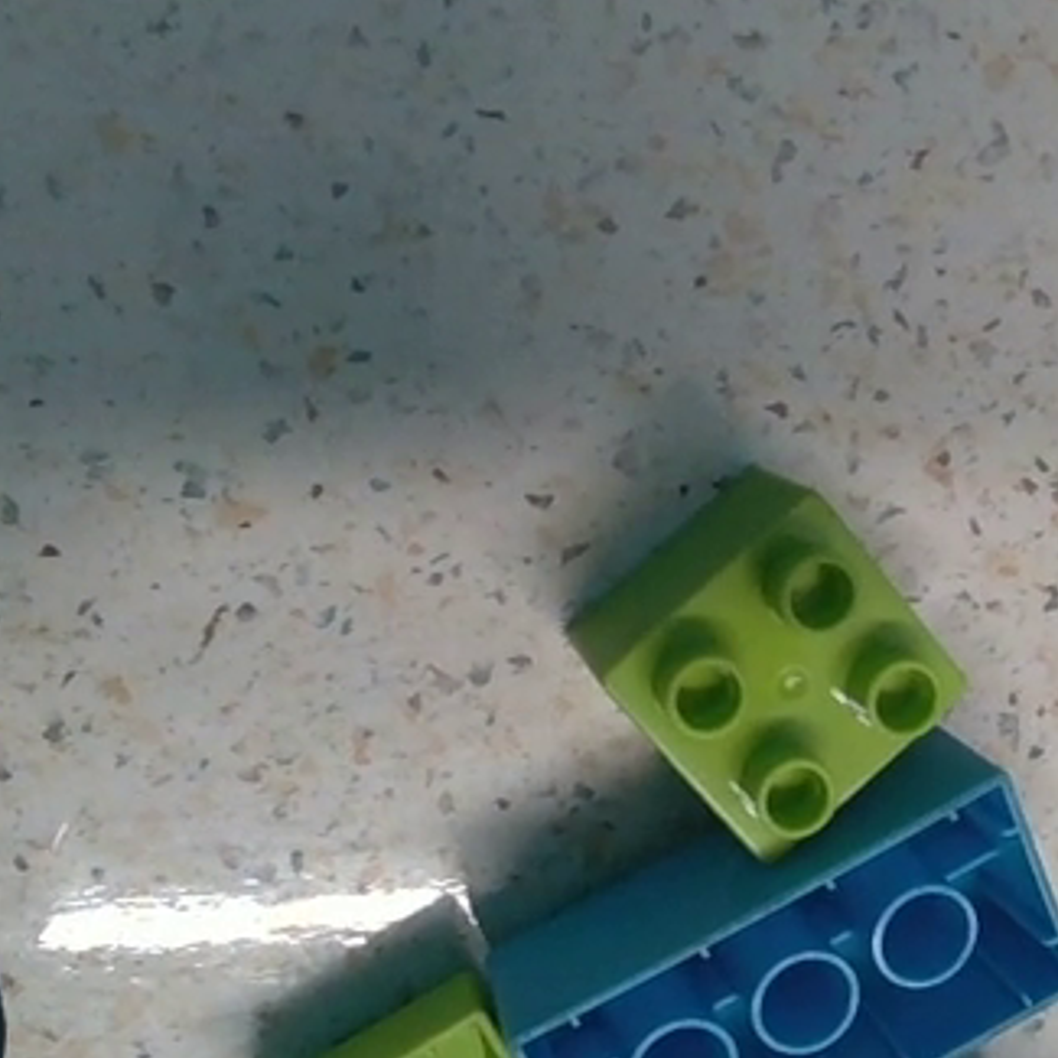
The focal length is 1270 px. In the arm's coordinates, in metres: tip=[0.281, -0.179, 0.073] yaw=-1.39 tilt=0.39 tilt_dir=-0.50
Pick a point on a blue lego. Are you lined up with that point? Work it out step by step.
Blue lego: at (724, 1004)
Where the gripper would land: (473, 723)
Gap right in the picture ≈ 0.025 m
Gap up in the picture ≈ -0.029 m
Picture right, in the arm's axes = (cos(yaw), sin(yaw)) = (cos(-1.39), sin(-1.39)) = (0.180, -0.984)
Picture up, in the arm's axes = (-sin(yaw), cos(yaw)) = (0.984, 0.180)
Move = gap right × picture right + gap up × picture up = 0.025 × (0.180, -0.984) + (-0.029) × (0.984, 0.180) = (-0.024, -0.030) m
Goal = tip + move = (0.281, -0.179) + (-0.024, -0.030) = (0.257, -0.209) m
Length of the move = √((-0.024)² + (-0.030)²) = 0.038 m
Lined up (within 0.02 m)? 0.038 ≥ 0.02, so no
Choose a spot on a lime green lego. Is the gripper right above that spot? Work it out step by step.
Lime green lego: at (760, 646)
Where the gripper would land: (473, 723)
Gap right in the picture ≈ 0.029 m
Gap up in the picture ≈ 0.013 m
Picture right, in the arm's axes = (cos(yaw), sin(yaw)) = (cos(-1.39), sin(-1.39)) = (0.180, -0.984)
Picture up, in the arm's axes = (-sin(yaw), cos(yaw)) = (0.984, 0.180)
Move = gap right × picture right + gap up × picture up = 0.029 × (0.180, -0.984) + 0.013 × (0.984, 0.180) = (0.018, -0.026) m
Goal = tip + move = (0.281, -0.179) + (0.018, -0.026) = (0.299, -0.205) m
Length of the move = √(0.018² + (-0.026)²) = 0.032 m
Lined up (within 0.02 m)? 0.032 ≥ 0.02, so no
